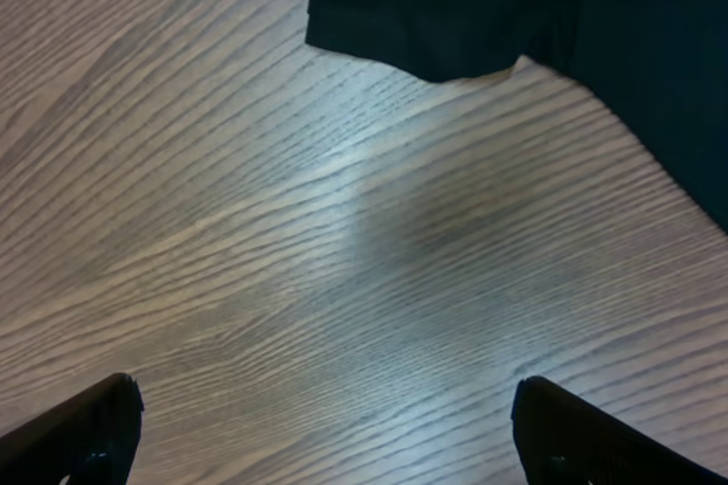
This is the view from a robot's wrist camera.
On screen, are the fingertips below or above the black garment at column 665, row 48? below
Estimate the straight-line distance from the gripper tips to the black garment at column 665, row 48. 0.241 m
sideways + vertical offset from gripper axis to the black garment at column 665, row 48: right by 0.165 m, then up by 0.065 m
